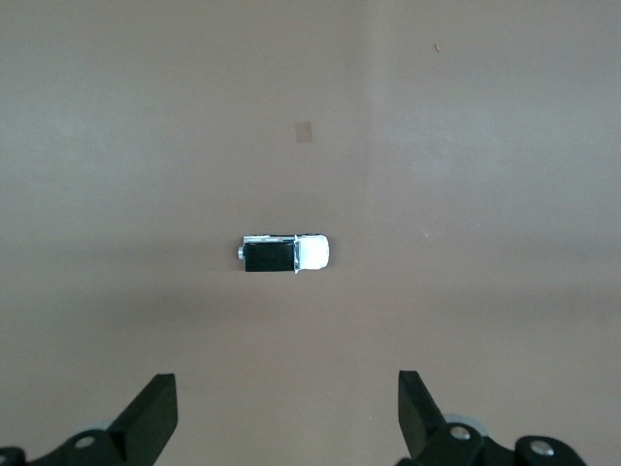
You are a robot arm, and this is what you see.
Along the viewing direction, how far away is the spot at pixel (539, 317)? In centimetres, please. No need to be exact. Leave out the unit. 61
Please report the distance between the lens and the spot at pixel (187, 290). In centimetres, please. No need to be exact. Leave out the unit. 58
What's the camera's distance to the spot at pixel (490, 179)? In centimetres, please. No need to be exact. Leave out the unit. 57
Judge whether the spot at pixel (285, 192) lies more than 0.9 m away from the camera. nope
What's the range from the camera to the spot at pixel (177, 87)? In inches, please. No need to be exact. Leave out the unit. 21
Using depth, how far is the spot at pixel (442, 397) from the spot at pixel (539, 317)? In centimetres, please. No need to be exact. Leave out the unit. 21
